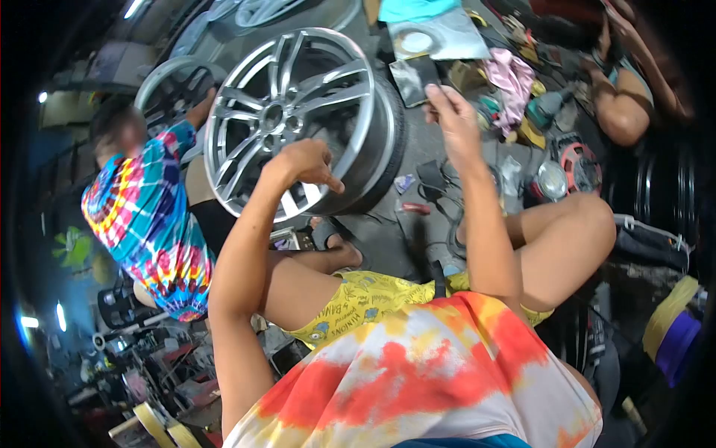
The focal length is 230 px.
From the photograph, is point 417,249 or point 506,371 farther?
point 417,249

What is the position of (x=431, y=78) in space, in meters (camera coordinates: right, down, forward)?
(0.096, -0.219, 0.261)

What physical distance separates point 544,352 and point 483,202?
0.22 metres

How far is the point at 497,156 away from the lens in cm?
60.6

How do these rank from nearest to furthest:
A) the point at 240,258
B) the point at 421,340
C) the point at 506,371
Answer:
the point at 506,371 < the point at 421,340 < the point at 240,258

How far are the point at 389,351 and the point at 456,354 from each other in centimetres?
7.6

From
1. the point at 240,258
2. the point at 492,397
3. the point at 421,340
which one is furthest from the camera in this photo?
the point at 240,258

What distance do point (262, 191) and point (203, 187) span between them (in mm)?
558

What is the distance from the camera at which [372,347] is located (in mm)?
250

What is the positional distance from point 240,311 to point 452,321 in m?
0.29

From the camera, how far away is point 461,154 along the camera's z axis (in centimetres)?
28.5

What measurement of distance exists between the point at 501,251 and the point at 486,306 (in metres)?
0.08

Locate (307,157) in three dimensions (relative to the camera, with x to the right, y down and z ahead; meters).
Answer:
(-0.078, -0.104, 0.296)

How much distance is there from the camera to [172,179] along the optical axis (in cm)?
48.6

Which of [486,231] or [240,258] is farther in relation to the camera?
[486,231]

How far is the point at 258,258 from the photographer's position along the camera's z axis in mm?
285

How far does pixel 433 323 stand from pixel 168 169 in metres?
0.76

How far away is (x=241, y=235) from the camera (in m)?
0.27

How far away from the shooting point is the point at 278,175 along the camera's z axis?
27.1cm

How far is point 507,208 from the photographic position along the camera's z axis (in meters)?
0.62

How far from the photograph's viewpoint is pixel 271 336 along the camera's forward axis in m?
1.05

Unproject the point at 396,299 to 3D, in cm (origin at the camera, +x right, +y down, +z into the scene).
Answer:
(6.9, 14.3, 47.4)

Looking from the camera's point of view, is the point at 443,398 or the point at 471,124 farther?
the point at 471,124
